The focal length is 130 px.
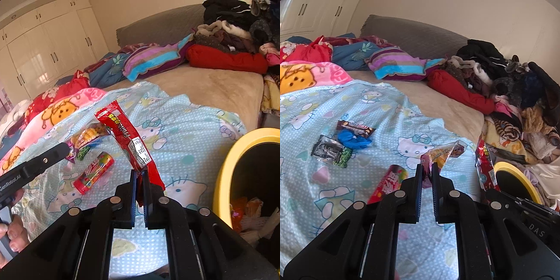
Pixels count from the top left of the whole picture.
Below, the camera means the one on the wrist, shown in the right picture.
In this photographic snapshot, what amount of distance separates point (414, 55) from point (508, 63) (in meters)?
1.055

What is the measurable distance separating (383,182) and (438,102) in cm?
55.0

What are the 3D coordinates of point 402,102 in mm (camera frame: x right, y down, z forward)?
(-63, -131, 450)

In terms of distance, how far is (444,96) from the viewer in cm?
78.9

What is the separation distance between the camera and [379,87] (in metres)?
0.528

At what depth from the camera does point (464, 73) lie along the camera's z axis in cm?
83.1

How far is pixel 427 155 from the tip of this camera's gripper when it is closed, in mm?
17

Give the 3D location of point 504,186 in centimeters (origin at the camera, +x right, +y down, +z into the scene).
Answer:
(28.4, 16.0, 36.6)

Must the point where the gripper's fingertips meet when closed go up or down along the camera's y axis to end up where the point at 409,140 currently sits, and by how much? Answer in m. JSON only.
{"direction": "up", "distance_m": 0.031}

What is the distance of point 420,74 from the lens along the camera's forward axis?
0.766 m

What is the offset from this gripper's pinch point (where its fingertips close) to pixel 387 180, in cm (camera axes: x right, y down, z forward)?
(-5.4, 2.8, 5.4)

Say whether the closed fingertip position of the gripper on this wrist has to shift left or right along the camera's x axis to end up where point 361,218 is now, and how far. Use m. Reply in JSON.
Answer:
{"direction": "left", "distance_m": 0.038}

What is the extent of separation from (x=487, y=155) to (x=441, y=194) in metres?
0.108

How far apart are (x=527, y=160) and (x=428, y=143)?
91.1 cm

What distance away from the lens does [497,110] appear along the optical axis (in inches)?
33.54

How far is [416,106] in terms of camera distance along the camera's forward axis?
0.483m

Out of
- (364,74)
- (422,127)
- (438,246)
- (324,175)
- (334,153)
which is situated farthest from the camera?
(364,74)

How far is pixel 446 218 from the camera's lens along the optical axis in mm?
66

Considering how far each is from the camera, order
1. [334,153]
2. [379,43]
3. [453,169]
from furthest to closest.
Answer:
[379,43]
[453,169]
[334,153]

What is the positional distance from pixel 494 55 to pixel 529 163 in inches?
37.34

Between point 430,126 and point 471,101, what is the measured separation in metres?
0.560

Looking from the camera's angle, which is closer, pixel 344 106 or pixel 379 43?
pixel 344 106

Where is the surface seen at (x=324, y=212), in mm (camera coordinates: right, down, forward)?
(-135, 102, 129)

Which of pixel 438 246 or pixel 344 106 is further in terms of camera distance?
pixel 344 106

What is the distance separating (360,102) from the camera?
0.351 meters

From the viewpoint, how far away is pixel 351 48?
56.8 cm

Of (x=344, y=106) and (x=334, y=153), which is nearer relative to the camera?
(x=334, y=153)
